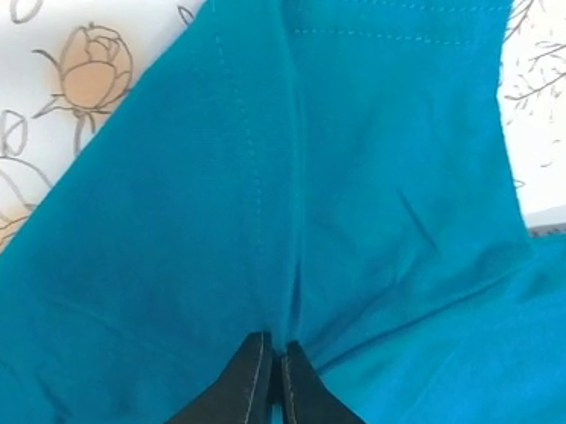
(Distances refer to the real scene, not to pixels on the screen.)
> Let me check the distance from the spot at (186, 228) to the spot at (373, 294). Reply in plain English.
Going straight from the spot at (186, 228) to the spot at (373, 294) covers 2.0 inches.
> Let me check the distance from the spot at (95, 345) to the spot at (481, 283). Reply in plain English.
Going straight from the spot at (95, 345) to the spot at (481, 283) covers 4.1 inches.
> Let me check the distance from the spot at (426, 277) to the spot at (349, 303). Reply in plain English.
Going straight from the spot at (426, 277) to the spot at (349, 303) covers 0.8 inches.
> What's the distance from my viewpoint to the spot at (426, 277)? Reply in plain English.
The spot at (426, 277) has a depth from the camera of 6.1 inches.
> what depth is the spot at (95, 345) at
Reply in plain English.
Along the camera's viewing axis, the spot at (95, 345) is 6.1 inches out.
